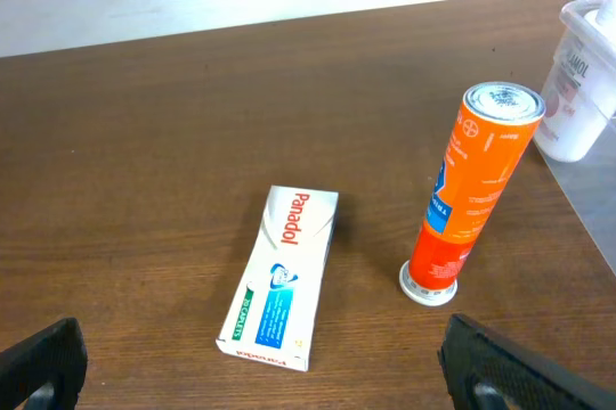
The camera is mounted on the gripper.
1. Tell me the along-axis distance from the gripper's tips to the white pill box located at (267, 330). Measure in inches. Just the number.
3.2
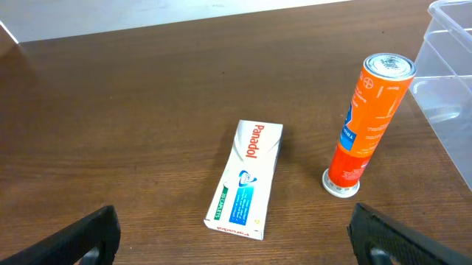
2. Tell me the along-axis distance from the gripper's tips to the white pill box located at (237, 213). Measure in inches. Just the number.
3.2
